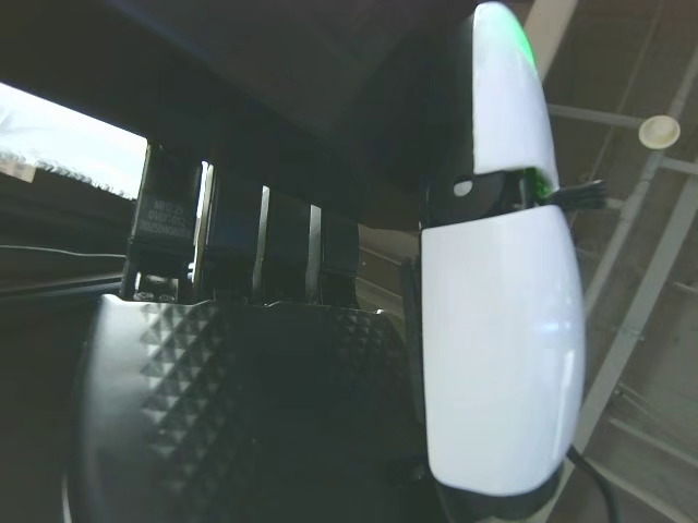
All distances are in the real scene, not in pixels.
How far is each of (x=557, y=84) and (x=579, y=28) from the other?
38.4 cm

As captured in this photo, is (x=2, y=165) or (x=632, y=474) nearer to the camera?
(x=2, y=165)

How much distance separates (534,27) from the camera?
6.458ft

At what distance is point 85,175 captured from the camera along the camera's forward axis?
0.365 m

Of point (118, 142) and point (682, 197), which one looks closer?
point (118, 142)

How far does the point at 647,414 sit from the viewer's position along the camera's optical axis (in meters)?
1.890

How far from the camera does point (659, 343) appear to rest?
6.116 feet

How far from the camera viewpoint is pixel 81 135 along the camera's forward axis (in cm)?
34.6

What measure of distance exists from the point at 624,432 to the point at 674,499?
15.39 inches

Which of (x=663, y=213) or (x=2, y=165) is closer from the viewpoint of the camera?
(x=2, y=165)

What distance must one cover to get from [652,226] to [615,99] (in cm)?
77.4

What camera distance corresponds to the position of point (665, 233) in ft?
6.007

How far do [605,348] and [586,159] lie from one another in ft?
3.492

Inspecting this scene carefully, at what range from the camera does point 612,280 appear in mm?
1965

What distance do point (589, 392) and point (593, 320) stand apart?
403mm

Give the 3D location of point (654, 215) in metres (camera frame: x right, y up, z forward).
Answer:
(1.534, 0.378, 1.847)

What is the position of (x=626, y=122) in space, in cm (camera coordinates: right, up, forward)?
(140.0, 87.0, 186.0)

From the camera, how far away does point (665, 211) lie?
5.968 feet

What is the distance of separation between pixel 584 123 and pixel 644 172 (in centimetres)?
41.9

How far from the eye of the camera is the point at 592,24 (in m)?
2.136

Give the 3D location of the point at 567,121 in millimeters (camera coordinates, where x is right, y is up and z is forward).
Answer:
(1189, 955, 2049)
